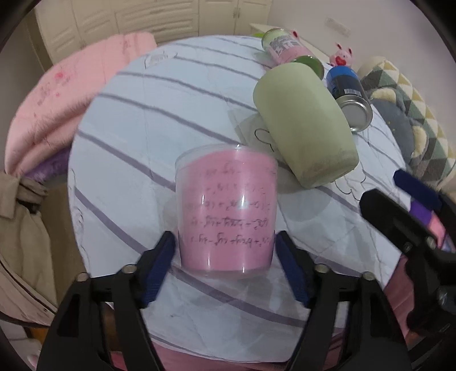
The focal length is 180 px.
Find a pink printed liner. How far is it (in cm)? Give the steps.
Pixel: (227, 211)
Opposite edges: (224, 278), (226, 144)
Size in the image = sqrt((226 - 224)^2 + (278 - 144)^2) = 134 px
Actual size: about 6.9 cm
Depth = focal length * actual size / size in the image = 180 * 6.9 / 134 = 9.3 cm
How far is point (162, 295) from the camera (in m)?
0.109
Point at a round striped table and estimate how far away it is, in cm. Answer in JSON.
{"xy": [137, 114], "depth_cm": 17.9}
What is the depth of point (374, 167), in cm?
17.8
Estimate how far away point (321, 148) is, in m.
0.113
